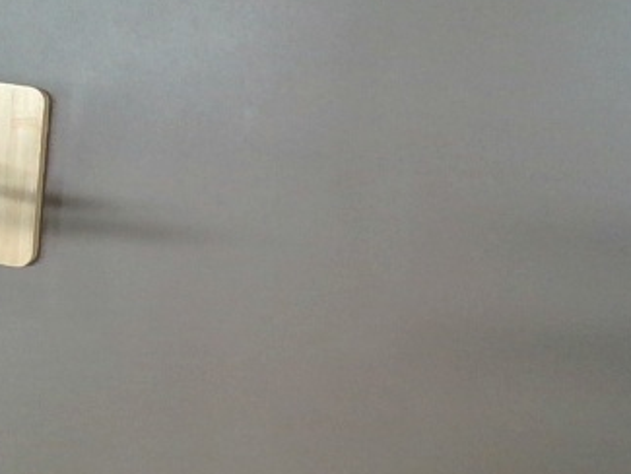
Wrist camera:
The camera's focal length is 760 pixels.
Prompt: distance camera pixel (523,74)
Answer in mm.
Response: 627 millimetres.

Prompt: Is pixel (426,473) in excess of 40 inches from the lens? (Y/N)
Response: N.

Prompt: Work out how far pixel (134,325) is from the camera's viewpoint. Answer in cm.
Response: 68.2 centimetres.

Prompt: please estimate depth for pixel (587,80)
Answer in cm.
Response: 62.4 centimetres.

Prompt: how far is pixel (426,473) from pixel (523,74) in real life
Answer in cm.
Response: 36.1 centimetres.

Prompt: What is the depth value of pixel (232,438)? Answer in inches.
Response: 27.2 inches.

